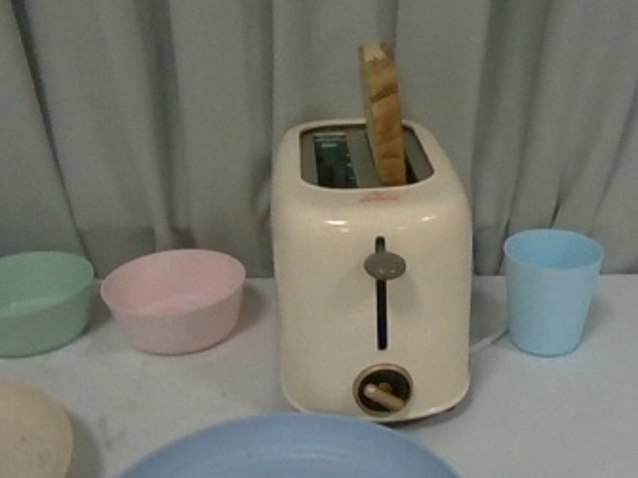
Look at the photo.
Counting whichever dimension is longest, which is bigger, the blue cup or the cream toaster?
cream toaster

Can you estimate how far the blue cup seen at (534,271) is from the cream toaster seen at (374,258)? (in inches) Digits only.
7.0

Depth reading at the cream toaster? (in inches) Digits only.
17.9

Width across the cream toaster, please. (in inches) Digits only.
5.0

What's the blue cup's width? (in inches) Digits only.
2.6

